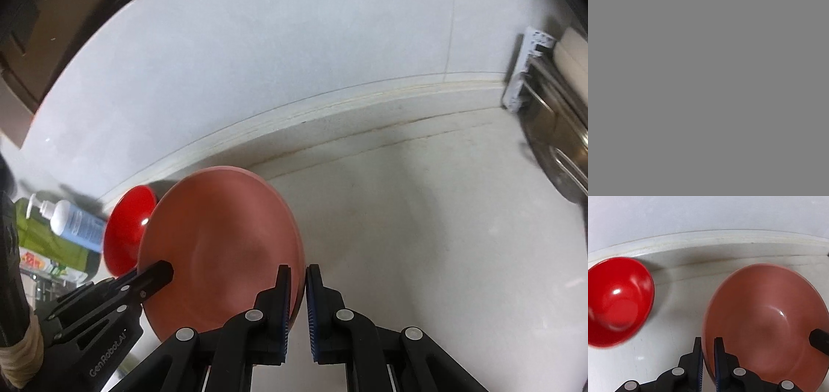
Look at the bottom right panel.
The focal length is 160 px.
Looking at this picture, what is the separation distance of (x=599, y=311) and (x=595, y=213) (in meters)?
0.138

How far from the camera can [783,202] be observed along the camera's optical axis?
209 mm

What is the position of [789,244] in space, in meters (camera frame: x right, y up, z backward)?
(0.178, 0.111, -0.297)

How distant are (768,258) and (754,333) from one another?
22.5cm

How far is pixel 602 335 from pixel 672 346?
0.311ft

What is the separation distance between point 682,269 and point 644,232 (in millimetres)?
94

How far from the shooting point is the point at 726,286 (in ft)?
0.408

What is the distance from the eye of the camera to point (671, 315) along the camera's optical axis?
0.722 feet

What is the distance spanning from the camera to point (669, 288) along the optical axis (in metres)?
0.241

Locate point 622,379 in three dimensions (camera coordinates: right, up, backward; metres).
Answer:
(-0.116, -0.113, -0.162)

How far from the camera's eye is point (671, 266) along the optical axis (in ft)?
0.856

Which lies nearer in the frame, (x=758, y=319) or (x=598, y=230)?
(x=758, y=319)

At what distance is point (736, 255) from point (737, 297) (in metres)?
0.171

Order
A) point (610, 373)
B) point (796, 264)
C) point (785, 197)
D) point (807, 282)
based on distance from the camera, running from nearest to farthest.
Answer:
point (807, 282), point (610, 373), point (785, 197), point (796, 264)

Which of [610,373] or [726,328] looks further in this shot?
[610,373]

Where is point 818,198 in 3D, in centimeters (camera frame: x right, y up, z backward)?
(21.3, 19.0, -20.1)

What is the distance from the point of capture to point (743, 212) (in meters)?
0.220

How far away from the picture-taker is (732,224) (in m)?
0.238

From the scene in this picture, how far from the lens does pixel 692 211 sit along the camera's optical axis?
196 millimetres

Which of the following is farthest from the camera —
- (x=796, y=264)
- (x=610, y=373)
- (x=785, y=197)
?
(x=796, y=264)

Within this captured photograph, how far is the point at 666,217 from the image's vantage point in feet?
0.635

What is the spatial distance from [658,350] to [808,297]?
0.625 ft

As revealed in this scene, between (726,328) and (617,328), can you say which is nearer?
(726,328)
